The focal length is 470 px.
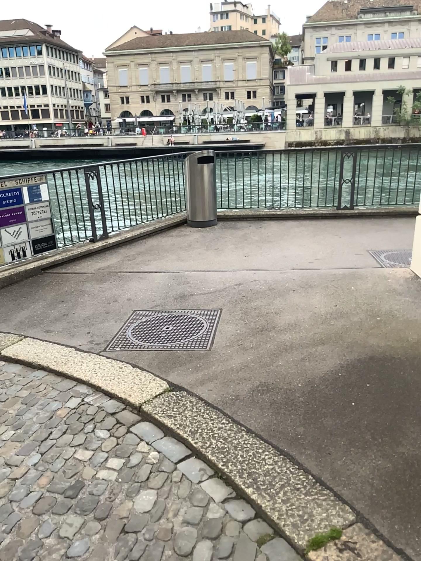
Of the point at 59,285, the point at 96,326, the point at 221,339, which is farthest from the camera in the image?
the point at 59,285

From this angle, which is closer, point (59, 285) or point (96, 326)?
point (96, 326)

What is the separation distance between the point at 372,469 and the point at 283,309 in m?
1.93

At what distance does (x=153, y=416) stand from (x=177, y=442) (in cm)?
28

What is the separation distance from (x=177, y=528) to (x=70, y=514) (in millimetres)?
475

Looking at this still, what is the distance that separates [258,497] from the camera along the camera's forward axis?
6.63 feet

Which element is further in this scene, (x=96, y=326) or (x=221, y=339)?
(x=96, y=326)

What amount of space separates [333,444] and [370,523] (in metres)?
0.48

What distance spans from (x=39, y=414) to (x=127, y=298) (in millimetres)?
1796

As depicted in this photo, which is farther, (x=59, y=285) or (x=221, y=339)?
(x=59, y=285)

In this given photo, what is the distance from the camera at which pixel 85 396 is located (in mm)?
2918

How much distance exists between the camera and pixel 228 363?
314 centimetres

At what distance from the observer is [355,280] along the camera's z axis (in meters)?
4.47

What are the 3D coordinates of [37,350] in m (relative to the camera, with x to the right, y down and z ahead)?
(-1.32, 0.59, 3.57)

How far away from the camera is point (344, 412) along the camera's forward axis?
252cm

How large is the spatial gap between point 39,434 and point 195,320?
1.62 meters

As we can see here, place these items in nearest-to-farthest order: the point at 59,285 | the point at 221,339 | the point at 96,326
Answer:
1. the point at 221,339
2. the point at 96,326
3. the point at 59,285

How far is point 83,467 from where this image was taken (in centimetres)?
229

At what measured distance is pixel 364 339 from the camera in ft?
10.8

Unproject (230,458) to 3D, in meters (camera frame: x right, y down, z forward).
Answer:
(0.10, 0.90, 2.28)

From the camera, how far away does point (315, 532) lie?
1.81m

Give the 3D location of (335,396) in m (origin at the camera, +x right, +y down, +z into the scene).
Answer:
(0.72, 0.70, 2.66)

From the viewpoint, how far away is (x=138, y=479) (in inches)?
86.1
